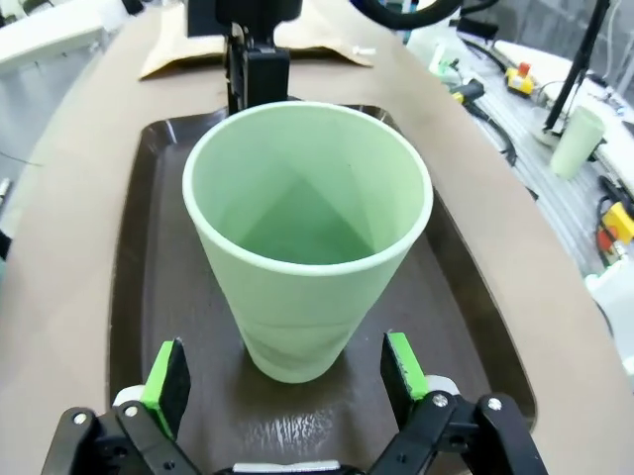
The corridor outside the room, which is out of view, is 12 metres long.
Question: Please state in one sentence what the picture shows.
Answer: The picture shows a pale green cup standing on a dark brown tray, with the black and bright green fingers of a gripper in the foreground.

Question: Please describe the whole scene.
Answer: A pale green cup stands on a dark brown tray, which rests on a tan surface, and two gripper fingers with bright green parts reach in from the bottom edge. Black equipment stands behind the cup. To the right, a lighter work surface holds another pale green cup-like object, black cables and some yellow items.

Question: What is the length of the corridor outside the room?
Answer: 12 metres

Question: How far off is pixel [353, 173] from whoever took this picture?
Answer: roughly 16.4 centimeters

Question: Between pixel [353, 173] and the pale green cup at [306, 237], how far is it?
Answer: roughly 5.7 centimeters

